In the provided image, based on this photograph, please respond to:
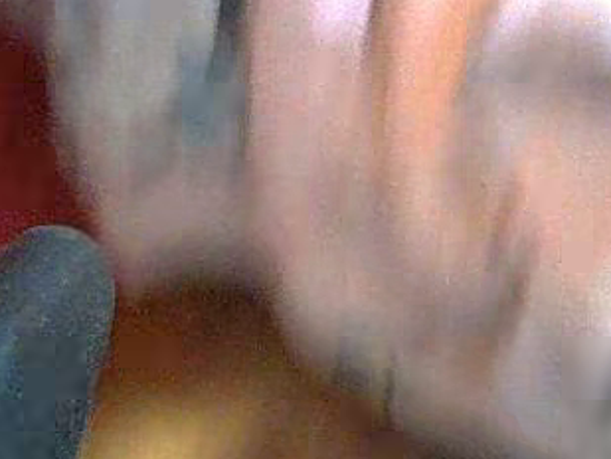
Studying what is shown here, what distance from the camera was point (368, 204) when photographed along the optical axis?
0.311 metres

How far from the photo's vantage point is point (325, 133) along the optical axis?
303 mm

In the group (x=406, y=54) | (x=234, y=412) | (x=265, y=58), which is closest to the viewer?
(x=406, y=54)

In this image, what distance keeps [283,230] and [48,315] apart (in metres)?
0.283

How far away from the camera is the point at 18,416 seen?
7.0cm

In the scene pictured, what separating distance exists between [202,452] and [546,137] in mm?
622

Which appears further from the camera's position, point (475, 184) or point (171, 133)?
point (171, 133)

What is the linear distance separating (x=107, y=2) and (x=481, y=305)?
0.634ft

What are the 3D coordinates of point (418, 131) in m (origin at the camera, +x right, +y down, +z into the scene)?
(0.037, -0.033, 0.264)

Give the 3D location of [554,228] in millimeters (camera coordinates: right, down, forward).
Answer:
(79, 0, 251)

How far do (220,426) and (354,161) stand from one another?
0.549 m

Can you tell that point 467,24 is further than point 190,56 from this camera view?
No

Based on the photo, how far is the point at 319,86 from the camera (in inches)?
11.52

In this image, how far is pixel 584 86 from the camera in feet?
0.746

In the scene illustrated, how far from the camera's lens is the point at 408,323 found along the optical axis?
0.343 meters

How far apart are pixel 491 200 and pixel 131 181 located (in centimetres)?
21.4

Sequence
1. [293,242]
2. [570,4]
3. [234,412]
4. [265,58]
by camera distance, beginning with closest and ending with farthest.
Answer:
1. [570,4]
2. [265,58]
3. [293,242]
4. [234,412]

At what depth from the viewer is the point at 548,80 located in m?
0.230

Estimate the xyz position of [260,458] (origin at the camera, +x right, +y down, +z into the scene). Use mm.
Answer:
(-46, 226, 784)

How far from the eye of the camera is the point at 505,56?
0.759 feet

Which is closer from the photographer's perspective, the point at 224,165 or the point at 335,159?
the point at 335,159

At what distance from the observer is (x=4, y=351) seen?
71 mm

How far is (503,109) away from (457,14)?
0.032 metres
